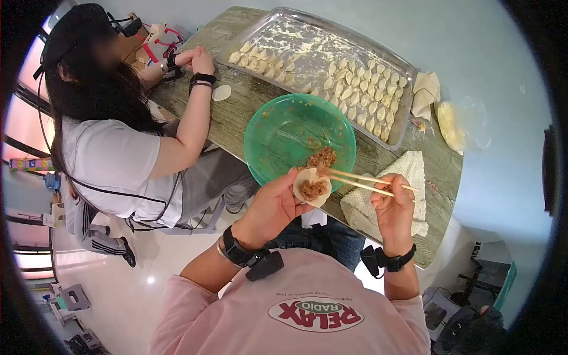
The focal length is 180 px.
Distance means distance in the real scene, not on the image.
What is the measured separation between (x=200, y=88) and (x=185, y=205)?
15.28 inches

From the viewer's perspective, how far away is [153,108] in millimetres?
480

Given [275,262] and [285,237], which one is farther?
[285,237]

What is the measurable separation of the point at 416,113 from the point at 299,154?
1.331 feet

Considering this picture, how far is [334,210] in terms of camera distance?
16.22 inches

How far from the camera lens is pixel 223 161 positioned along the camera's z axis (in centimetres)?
63.8

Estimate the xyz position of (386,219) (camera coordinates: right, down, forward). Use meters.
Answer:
(0.189, 0.087, 0.275)

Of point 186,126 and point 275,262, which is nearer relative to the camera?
point 275,262

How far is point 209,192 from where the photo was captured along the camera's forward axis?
62.3 centimetres

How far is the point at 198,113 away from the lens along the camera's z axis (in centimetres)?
41.4

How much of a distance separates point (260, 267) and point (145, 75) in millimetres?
726

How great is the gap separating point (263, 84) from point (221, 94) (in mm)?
127

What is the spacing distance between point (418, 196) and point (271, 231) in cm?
43.2

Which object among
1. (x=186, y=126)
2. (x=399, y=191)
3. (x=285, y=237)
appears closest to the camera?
(x=399, y=191)

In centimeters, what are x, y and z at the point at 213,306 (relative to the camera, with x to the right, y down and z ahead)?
(-9.6, 19.6, 19.4)

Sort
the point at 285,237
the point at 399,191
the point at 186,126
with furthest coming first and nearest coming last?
the point at 285,237 → the point at 186,126 → the point at 399,191

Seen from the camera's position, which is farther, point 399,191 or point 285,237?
point 285,237

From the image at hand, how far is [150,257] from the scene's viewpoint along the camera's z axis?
104.5 cm

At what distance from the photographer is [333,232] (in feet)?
1.885

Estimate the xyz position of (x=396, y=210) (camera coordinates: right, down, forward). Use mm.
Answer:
(197, 68, 258)

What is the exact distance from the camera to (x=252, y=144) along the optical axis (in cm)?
38.6

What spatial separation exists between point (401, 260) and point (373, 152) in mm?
284

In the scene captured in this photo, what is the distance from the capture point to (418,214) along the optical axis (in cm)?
39.7
